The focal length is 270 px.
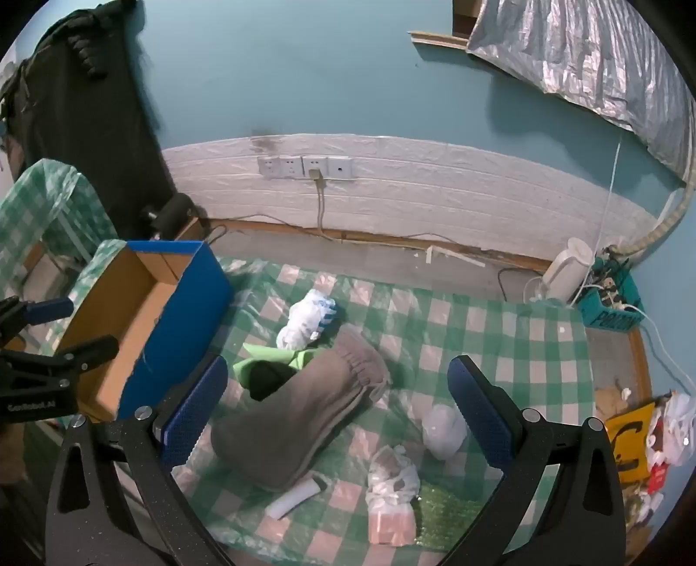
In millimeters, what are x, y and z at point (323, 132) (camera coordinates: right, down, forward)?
(-38, -452, 725)

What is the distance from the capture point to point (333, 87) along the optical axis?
0.602 metres

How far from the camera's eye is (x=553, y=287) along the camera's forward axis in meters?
0.664

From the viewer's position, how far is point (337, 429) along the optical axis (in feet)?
0.950

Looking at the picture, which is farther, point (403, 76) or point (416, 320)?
point (403, 76)

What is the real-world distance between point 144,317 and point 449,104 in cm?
86.7

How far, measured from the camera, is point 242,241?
1.071 meters

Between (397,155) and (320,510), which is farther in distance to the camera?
(397,155)

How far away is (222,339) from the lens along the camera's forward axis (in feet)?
1.167

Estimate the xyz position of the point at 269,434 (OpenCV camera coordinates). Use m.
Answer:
(-0.066, 0.151, 0.229)

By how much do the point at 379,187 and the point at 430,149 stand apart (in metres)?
0.214

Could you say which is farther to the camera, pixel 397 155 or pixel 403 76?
pixel 397 155

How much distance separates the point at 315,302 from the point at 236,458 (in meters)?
0.212

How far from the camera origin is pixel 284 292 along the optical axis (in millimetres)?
402

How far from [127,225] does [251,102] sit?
0.685m

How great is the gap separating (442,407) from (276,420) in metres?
0.186

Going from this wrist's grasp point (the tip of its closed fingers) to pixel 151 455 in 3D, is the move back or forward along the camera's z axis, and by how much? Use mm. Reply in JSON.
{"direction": "back", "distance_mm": 82}

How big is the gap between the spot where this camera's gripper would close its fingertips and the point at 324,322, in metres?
0.211

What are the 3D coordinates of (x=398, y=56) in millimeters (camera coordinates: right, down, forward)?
(158, -573, 489)

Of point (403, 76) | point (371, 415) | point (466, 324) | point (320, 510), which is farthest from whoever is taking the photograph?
point (403, 76)

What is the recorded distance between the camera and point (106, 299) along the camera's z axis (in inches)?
13.80

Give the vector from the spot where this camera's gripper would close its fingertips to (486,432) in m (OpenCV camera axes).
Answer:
(0.048, 0.013, -0.061)

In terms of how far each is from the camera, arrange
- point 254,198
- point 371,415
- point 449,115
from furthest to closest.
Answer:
point 254,198, point 449,115, point 371,415

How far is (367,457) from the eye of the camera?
0.869ft

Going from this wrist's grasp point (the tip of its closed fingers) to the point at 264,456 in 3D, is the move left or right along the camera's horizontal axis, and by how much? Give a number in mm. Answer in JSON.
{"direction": "left", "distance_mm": 75}

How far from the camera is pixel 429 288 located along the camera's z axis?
0.861 meters

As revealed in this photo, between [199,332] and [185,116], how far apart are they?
876mm
